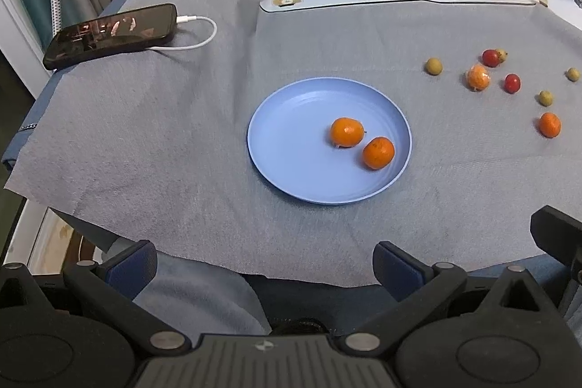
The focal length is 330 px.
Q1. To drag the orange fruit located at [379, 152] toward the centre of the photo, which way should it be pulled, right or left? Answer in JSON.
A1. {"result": "left"}

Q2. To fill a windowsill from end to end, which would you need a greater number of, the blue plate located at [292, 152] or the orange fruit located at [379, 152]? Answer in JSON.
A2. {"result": "the orange fruit"}

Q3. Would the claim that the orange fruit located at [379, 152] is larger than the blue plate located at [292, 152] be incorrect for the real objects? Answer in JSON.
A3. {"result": "yes"}

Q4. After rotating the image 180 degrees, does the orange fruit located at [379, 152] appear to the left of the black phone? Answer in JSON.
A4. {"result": "yes"}

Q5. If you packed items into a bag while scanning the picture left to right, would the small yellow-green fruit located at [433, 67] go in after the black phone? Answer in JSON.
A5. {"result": "yes"}

